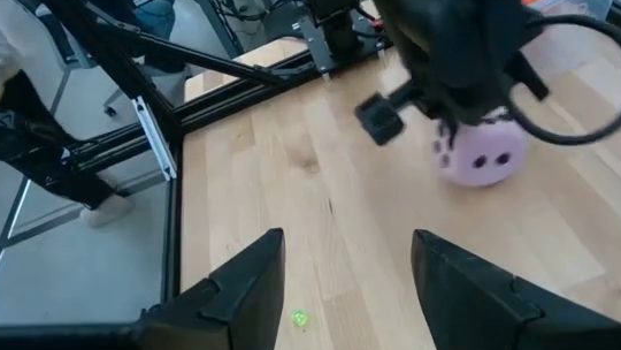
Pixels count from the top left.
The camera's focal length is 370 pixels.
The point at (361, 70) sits 66.8 centimeters from the camera.
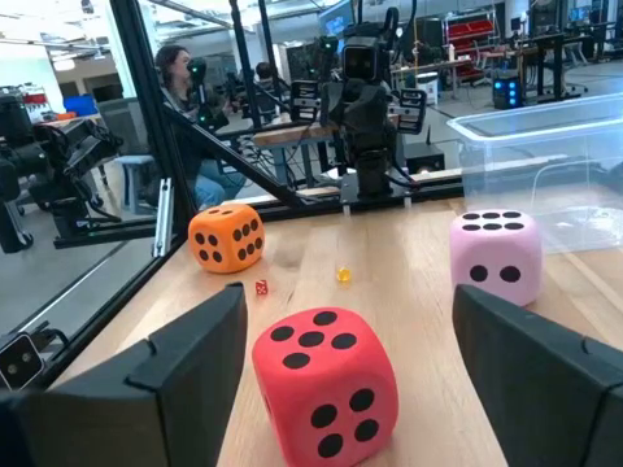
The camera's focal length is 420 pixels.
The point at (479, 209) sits 49.3 centimeters from the camera.
